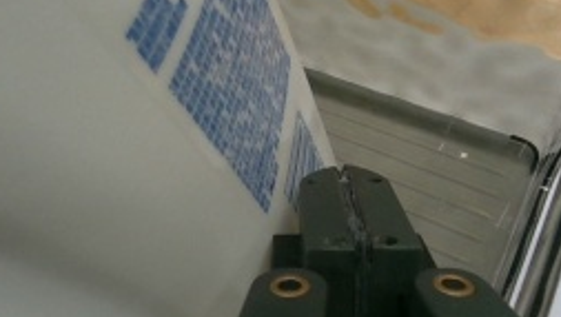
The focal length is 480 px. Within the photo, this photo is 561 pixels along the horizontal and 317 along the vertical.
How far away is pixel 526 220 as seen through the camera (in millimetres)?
148

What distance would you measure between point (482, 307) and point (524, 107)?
0.137 metres

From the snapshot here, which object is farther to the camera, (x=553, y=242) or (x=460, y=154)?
(x=460, y=154)

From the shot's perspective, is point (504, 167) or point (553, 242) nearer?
point (553, 242)

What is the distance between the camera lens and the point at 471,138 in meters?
0.195

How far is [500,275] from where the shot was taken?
16.1cm

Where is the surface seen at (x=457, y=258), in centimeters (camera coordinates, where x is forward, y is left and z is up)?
(16.9, -6.4, -3.6)

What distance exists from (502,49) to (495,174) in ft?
0.159

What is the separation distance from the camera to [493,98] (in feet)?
0.604

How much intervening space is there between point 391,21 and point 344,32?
23mm

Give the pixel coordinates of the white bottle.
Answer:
[52, 114]

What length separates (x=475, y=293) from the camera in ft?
0.220

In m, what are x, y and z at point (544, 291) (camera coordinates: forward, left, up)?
(0.089, -0.051, -0.025)

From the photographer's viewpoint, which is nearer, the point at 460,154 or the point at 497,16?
the point at 497,16

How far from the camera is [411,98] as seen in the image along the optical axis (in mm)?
209

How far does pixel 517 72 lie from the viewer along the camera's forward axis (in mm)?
169

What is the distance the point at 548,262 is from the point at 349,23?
12.8 cm

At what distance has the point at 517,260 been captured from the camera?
139 millimetres
